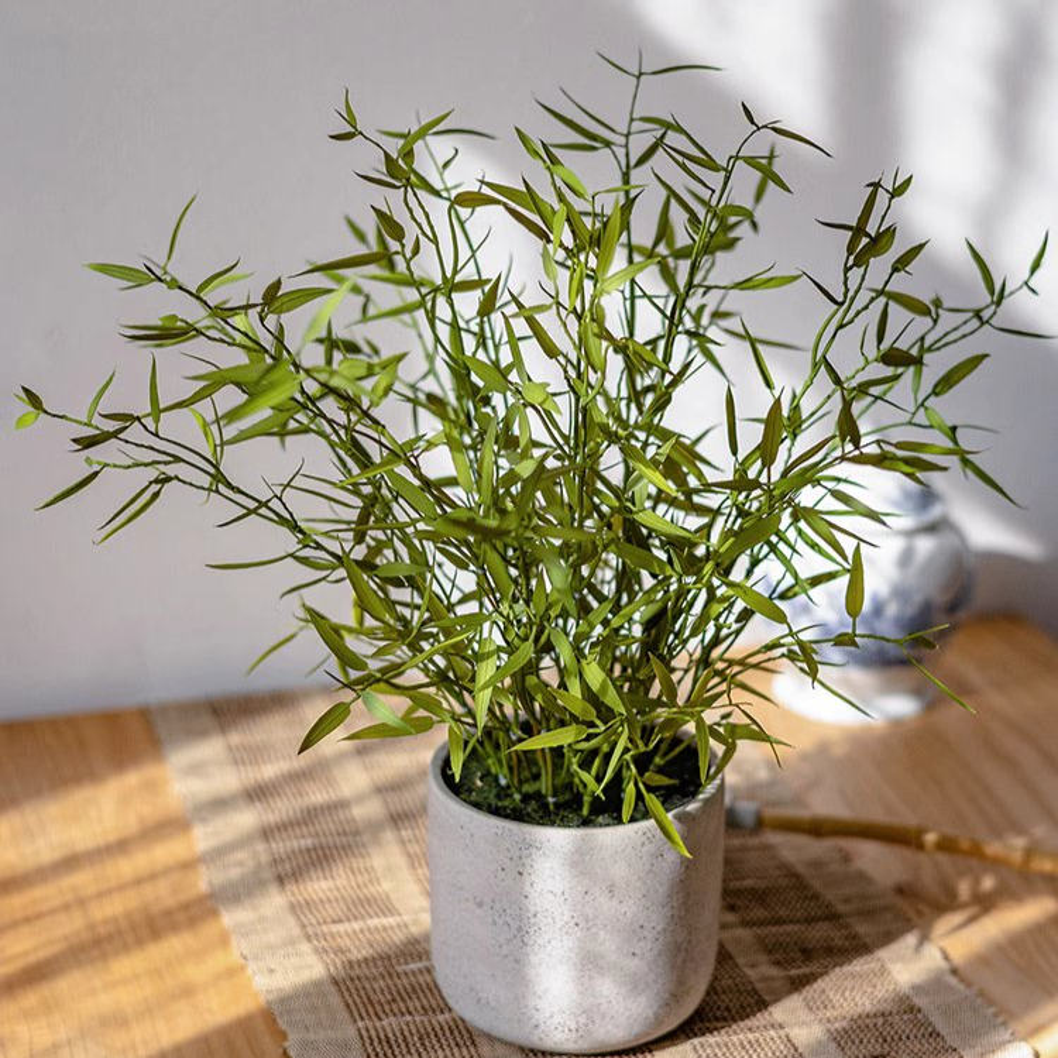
Q: the depth at the artificial bamboo plant at (555, 440) in cm?
A: 87.7
Q: the depth at the blue and white porcelain vase at (892, 605) in cm?
A: 127.7
Q: the depth at the pot rim at (549, 827) in cm?
A: 91.7
Q: the depth at point (92, 838) in cm?
A: 114.0
Q: the depth at the green bamboo leaf at (484, 679) in cm?
A: 87.9
Q: the depth at point (691, 4) in cm?
A: 128.7
Q: Tell me the distance from the viewpoint to point (1046, 738). I need it in cm.
A: 129.1
